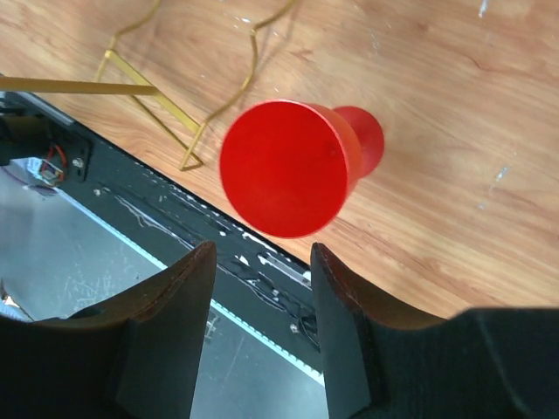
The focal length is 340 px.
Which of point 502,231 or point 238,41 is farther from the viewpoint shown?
point 238,41

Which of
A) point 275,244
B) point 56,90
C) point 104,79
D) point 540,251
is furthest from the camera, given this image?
point 104,79

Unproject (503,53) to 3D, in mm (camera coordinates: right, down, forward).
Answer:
(184, -125, 273)

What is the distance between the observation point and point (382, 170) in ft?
1.10

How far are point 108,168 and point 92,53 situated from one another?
0.16 metres

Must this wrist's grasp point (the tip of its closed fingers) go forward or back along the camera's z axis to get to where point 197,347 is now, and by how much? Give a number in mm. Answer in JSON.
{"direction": "back", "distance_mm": 32}

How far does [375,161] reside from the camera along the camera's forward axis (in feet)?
1.08

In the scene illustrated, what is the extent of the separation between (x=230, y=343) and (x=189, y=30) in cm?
40.2

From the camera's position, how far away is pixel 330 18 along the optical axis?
1.054 ft

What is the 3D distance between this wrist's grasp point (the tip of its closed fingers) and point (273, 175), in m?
0.10

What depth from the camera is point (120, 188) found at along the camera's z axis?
49.0 cm

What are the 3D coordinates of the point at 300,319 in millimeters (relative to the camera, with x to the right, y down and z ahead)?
(28, 137, 413)

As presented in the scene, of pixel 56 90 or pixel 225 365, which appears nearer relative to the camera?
pixel 56 90

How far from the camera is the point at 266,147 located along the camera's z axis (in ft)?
0.77

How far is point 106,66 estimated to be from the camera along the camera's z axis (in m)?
0.45

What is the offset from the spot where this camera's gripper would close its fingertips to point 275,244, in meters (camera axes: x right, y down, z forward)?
(0.005, 0.025, 0.258)

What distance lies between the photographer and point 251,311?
0.44m

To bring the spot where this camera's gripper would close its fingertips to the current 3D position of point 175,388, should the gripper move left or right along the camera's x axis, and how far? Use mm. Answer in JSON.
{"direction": "left", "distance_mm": 21}

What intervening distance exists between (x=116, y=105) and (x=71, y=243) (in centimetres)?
26.5

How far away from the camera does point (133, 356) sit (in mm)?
65

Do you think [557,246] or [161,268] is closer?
[557,246]

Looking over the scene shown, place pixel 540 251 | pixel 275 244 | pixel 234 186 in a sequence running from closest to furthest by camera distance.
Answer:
1. pixel 234 186
2. pixel 540 251
3. pixel 275 244

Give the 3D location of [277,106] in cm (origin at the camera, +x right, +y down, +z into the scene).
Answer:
(0.0, -5.9, 19.9)

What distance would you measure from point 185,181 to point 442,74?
31.1 cm

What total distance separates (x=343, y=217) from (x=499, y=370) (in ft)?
1.10

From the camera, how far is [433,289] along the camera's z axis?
1.119 feet

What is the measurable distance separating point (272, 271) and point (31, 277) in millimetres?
522
